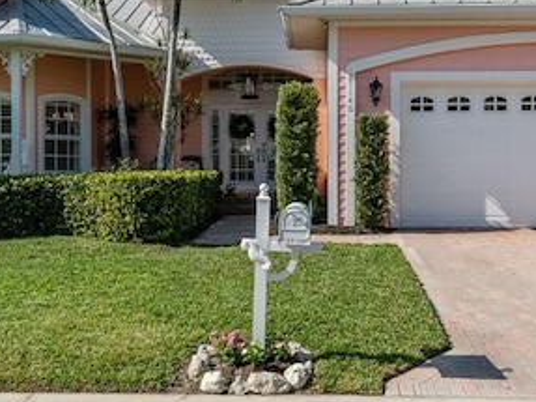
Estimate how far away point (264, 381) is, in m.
5.355
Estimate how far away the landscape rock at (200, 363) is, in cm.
558.6
